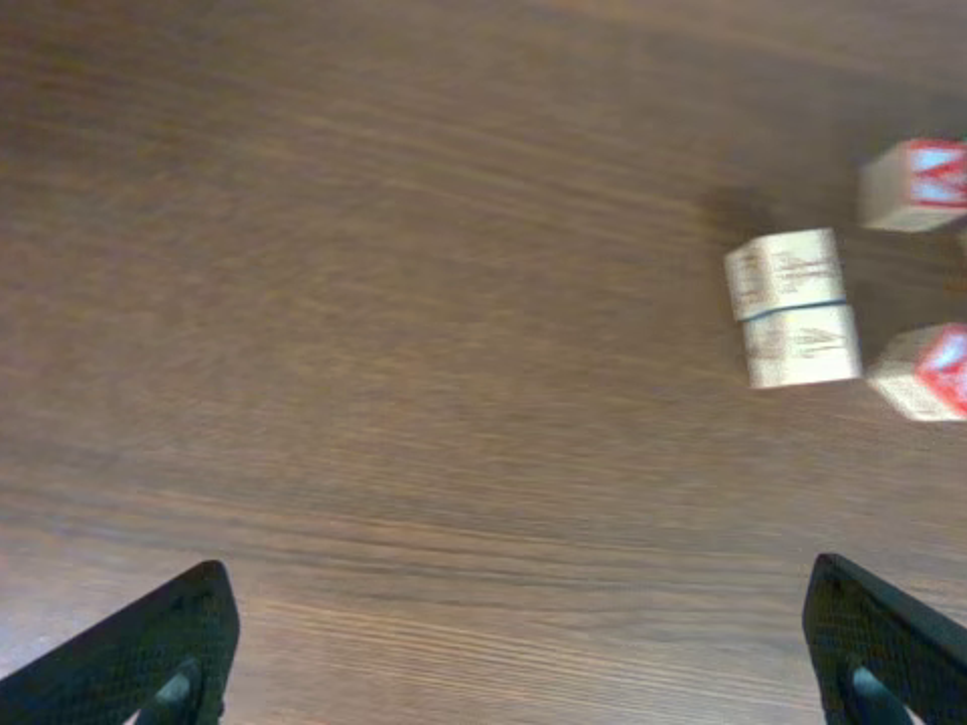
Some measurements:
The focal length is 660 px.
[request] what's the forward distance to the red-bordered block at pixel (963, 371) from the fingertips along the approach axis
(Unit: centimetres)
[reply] Approximately 16.9 cm.
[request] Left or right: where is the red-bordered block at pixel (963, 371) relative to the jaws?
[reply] Right.
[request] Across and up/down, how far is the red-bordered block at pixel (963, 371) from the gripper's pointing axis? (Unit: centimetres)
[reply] 18.2 cm to the right, 4.9 cm down.
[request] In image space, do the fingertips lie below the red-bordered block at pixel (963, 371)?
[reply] Yes.
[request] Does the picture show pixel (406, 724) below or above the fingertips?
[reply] Below.
